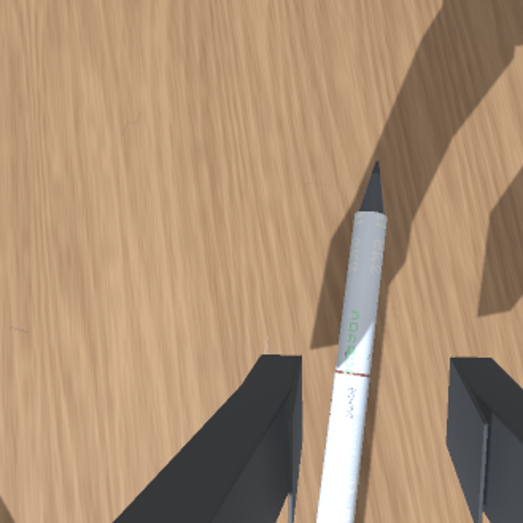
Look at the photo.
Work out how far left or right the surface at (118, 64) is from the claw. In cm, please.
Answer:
7.8 cm left, approximately.
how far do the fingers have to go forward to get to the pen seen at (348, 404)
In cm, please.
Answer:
Looks like 1.3 cm.
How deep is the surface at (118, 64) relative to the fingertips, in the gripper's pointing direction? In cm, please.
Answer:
That'd be 5.1 cm.
